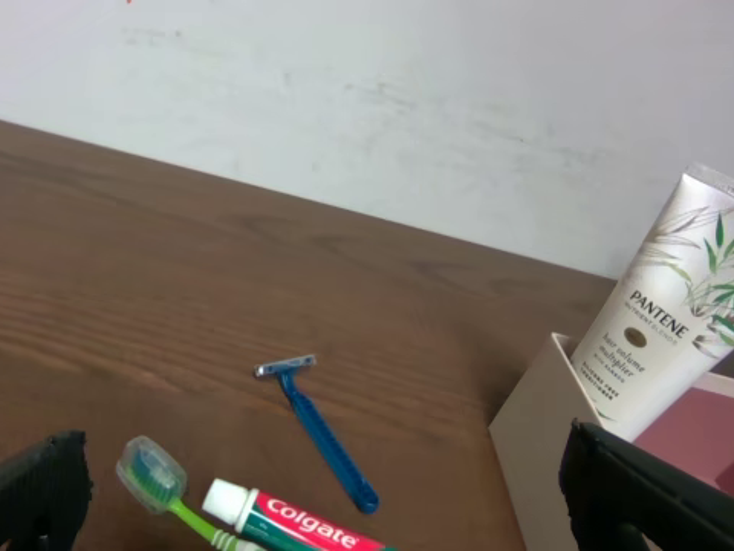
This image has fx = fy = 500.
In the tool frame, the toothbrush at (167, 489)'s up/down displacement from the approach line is 12.7cm down.
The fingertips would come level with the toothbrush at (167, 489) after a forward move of 10.0cm.
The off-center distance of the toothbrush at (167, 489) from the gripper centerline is 7.2cm left.
